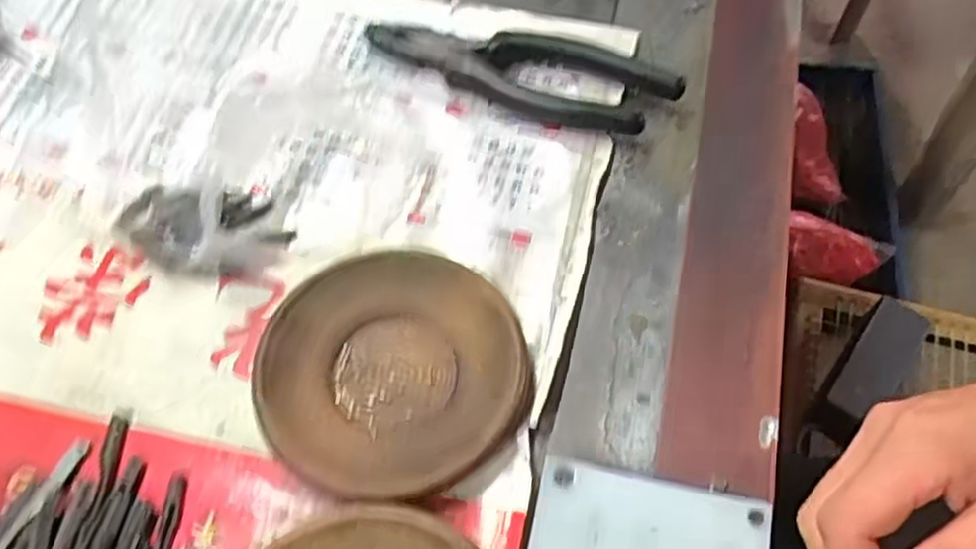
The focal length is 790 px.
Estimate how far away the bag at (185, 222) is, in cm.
38.0
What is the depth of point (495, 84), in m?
0.403
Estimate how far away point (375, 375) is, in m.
0.334
